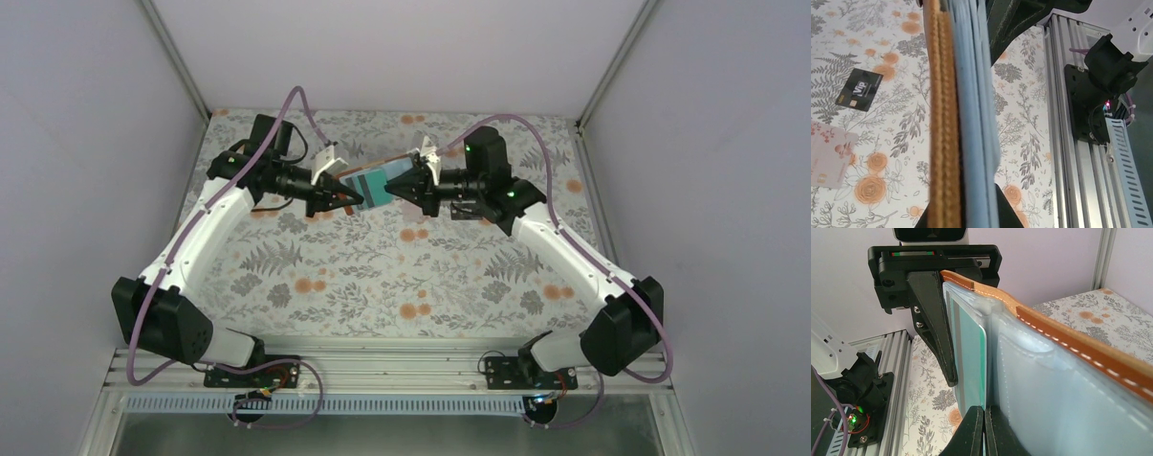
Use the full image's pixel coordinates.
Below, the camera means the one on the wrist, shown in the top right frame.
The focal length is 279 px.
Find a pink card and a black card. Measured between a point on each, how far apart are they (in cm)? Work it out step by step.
Pink card: pixel (818, 155), depth ~ 38.0 cm
Black card: pixel (860, 90), depth ~ 46.6 cm
Difference across the image ~ 9.6 cm
Depth difference = 46.6 - 38.0 = 8.6 cm
Straight-line distance = sqrt(difference across the image**2 + depth difference**2) = sqrt(9.6**2 + 8.6**2) = 12.9 cm
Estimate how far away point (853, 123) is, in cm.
42.4
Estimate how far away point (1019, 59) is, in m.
0.62
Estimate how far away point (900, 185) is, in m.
0.38
